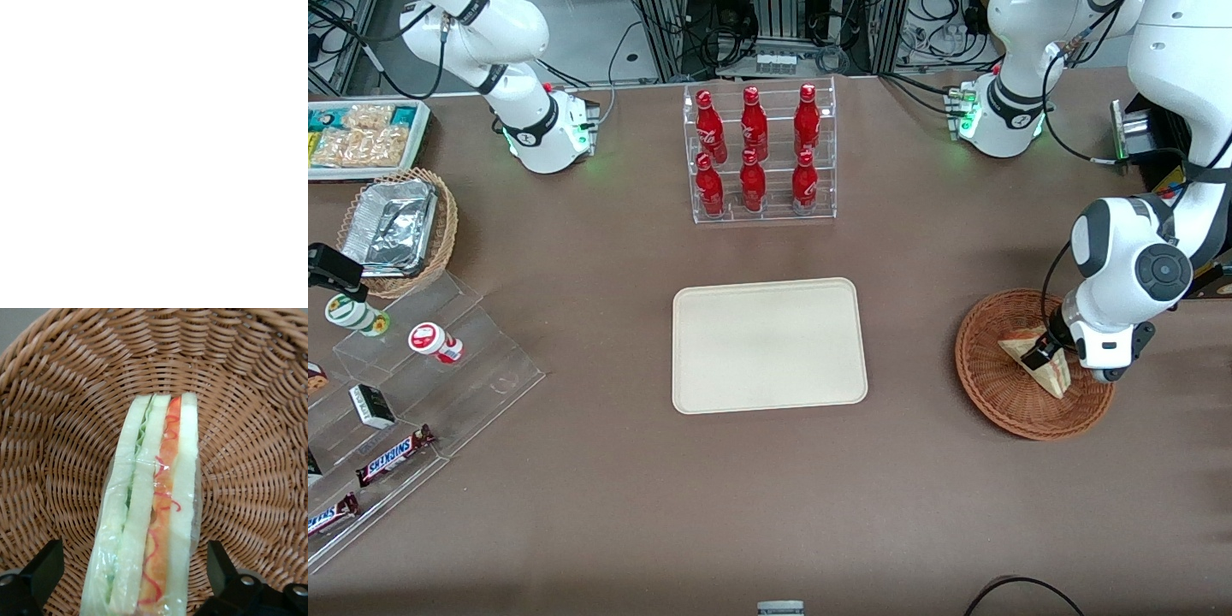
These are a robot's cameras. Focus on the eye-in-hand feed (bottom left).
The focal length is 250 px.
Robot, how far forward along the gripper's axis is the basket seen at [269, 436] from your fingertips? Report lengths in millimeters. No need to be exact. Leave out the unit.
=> 49
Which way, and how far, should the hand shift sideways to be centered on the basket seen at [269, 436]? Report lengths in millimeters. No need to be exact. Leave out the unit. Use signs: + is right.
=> +104
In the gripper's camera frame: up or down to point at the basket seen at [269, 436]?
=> up
